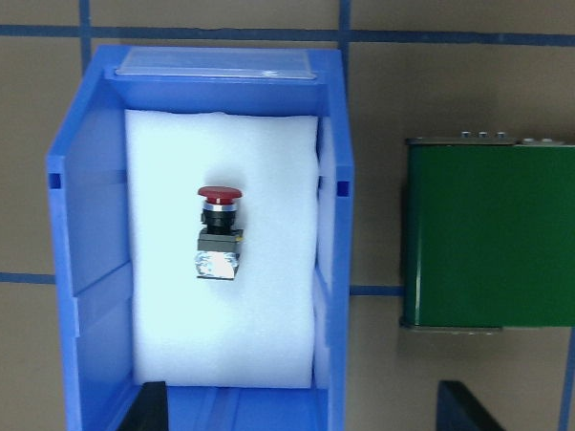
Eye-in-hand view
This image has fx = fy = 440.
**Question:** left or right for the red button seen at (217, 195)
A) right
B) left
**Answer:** B)

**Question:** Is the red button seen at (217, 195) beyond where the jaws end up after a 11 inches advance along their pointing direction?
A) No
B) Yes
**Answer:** A)

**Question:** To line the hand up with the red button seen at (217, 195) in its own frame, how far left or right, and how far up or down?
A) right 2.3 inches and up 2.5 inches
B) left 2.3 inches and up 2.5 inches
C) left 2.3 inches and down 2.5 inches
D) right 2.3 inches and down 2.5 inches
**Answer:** B)

